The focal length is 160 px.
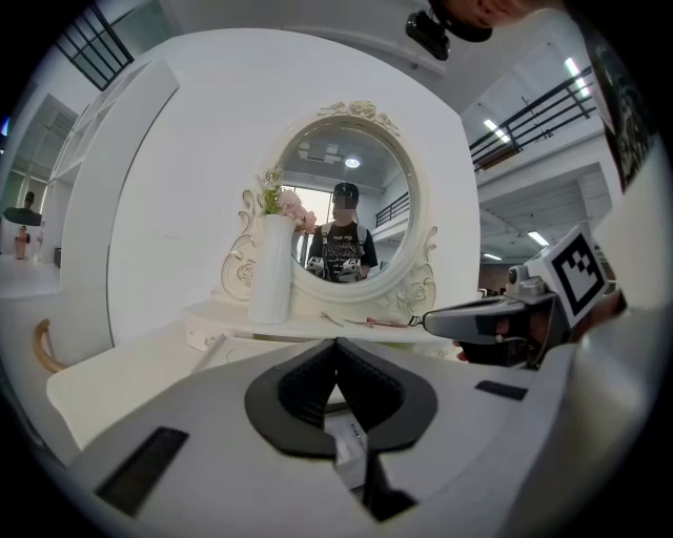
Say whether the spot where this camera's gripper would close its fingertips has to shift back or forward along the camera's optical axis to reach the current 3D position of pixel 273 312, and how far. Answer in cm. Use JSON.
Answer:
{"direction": "forward", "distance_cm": 21.0}

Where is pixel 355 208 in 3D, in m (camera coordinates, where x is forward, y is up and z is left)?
(0.492, 0.184, -0.066)

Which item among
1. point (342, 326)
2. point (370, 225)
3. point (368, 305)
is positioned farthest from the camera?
point (370, 225)

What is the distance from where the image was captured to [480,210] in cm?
59.0

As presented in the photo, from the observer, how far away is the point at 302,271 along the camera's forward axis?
41.2 cm

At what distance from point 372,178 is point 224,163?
1.600ft

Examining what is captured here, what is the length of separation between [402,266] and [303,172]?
0.425 meters

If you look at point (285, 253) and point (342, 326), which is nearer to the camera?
point (285, 253)

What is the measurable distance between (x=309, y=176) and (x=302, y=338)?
465mm

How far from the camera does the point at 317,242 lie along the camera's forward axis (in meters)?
0.477

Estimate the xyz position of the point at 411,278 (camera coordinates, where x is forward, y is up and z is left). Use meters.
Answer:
(0.463, -0.042, -0.237)

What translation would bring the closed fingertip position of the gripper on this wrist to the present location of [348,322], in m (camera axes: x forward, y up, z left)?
(0.300, -0.099, -0.027)

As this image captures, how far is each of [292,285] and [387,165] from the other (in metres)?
0.515

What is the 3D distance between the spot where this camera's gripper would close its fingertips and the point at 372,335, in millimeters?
269

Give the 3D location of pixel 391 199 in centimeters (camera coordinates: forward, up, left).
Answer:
(50.2, 22.7, -19.2)

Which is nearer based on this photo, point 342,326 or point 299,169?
point 342,326

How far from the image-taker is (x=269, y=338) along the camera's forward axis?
29.3 cm

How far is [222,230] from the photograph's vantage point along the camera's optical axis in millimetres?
386

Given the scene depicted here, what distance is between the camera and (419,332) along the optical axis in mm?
375

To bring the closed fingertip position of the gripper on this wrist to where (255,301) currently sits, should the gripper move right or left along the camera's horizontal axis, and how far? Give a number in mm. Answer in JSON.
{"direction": "left", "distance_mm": 181}

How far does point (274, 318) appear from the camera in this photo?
32.1 cm

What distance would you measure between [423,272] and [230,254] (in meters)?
0.575

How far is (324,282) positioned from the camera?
42.8cm

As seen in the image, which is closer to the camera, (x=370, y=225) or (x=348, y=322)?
(x=348, y=322)

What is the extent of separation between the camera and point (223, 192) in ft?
1.262

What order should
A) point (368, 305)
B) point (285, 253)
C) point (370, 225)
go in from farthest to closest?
point (370, 225) > point (368, 305) > point (285, 253)

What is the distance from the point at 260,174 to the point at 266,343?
430 mm
